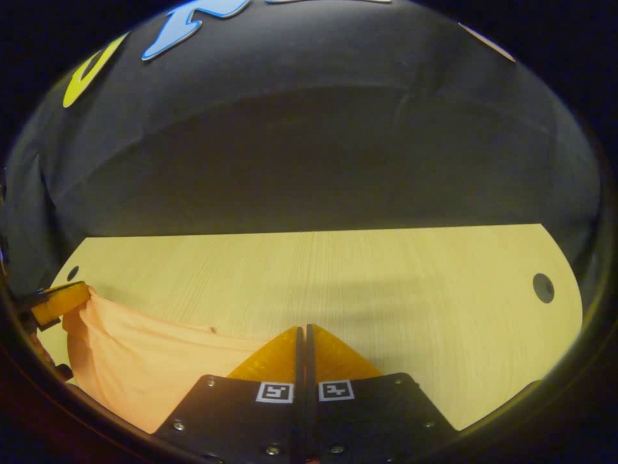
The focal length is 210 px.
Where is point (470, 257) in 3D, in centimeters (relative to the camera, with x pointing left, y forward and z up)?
(-20.0, 19.6, -3.4)

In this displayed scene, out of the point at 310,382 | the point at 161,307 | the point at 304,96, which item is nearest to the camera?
the point at 310,382

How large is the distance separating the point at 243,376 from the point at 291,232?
0.705ft

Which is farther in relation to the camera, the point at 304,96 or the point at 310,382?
the point at 304,96

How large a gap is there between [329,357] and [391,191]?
20.2 centimetres

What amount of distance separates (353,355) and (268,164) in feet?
0.688

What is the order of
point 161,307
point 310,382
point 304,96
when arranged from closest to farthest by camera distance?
1. point 310,382
2. point 304,96
3. point 161,307

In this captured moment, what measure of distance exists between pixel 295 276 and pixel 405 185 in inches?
6.71

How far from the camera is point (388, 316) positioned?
6.31 inches

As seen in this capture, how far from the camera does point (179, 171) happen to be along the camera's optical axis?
8.50 inches

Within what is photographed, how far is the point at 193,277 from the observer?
0.725 ft

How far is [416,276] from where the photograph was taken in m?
0.192

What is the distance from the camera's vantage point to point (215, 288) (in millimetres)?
206

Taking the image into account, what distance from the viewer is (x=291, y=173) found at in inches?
8.53

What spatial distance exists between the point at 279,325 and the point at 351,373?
0.342 feet

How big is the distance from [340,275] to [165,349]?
0.663 feet

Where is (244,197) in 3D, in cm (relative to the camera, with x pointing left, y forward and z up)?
(7.7, 23.9, 4.8)

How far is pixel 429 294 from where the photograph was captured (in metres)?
0.170

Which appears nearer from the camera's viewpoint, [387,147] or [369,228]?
[387,147]

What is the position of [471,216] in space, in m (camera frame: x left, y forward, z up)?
(-0.233, 0.228, 0.026)

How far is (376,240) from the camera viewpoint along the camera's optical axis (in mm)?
247

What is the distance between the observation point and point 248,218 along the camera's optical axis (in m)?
0.261
